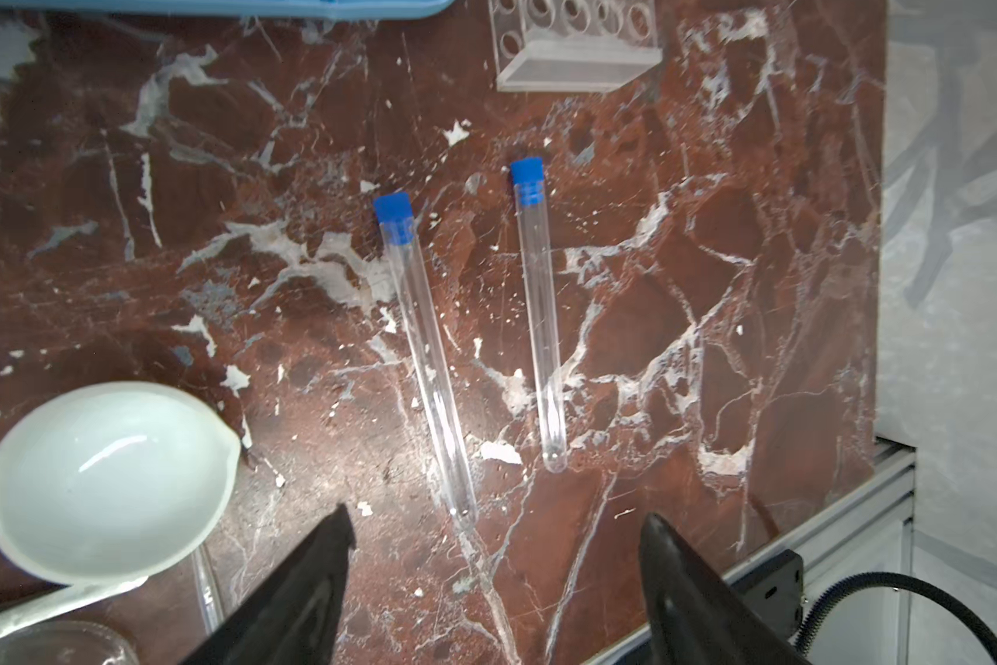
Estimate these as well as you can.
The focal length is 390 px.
**Question:** Along the tool's pointing axis, how far past the tip is the blue-capped test tube located at column 528, row 176?
A) 14.2 centimetres
B) 6.6 centimetres
**Answer:** A) 14.2 centimetres

**Question:** Along the tool's pointing axis, how far past the tip is the white dish located at column 107, row 483?
A) 8.1 centimetres
B) 34.4 centimetres
C) 16.7 centimetres
D) 3.9 centimetres
**Answer:** D) 3.9 centimetres

**Question:** In the image from the wrist camera, what shift lines the gripper up on the blue-capped test tube located at column 528, row 176?
A) right: 2.0 centimetres / up: 5.6 centimetres
B) left: 2.0 centimetres / down: 5.6 centimetres
C) left: 2.0 centimetres / up: 5.6 centimetres
D) right: 2.0 centimetres / down: 5.6 centimetres
**Answer:** A) right: 2.0 centimetres / up: 5.6 centimetres

**Question:** You're trying to reach the white dish located at column 107, row 483. Move left or right?
A) right
B) left
**Answer:** B) left

